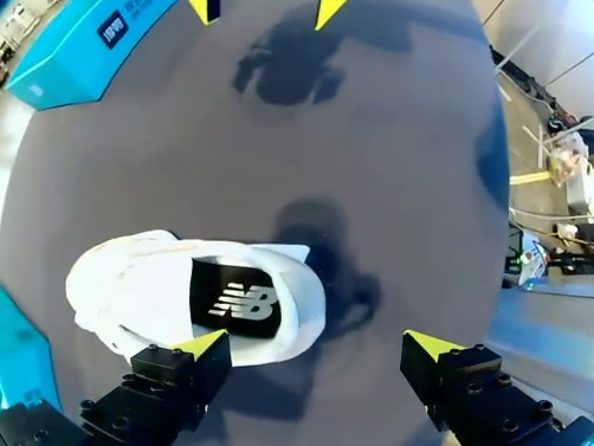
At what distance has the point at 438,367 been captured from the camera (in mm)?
67

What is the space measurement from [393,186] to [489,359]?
0.219 metres

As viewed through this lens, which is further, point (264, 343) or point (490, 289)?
point (490, 289)

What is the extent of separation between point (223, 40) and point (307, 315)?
0.379m

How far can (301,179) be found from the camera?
256 mm

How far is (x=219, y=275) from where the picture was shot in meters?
0.202

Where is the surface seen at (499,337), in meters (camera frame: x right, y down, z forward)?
(0.507, 0.283, 0.424)

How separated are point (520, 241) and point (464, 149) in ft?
2.490

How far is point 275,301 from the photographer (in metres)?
0.193

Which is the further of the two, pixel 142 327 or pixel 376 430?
pixel 376 430

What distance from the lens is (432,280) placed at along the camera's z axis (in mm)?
240

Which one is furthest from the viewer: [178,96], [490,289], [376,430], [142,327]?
[178,96]

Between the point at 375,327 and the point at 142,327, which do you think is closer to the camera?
the point at 142,327

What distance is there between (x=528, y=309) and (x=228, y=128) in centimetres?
71.3

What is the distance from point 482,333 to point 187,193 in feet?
1.283

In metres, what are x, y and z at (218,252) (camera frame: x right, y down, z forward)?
(-0.052, 0.019, 0.159)

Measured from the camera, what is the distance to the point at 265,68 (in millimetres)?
279

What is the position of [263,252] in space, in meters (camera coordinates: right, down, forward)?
(-0.022, 0.019, 0.159)

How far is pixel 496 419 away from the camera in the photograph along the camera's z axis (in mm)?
32

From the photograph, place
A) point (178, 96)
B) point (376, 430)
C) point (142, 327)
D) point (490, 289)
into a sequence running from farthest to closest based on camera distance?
1. point (178, 96)
2. point (490, 289)
3. point (376, 430)
4. point (142, 327)

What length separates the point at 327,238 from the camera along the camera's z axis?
9.73 inches

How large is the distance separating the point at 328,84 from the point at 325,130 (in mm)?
70

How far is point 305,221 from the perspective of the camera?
0.250 meters
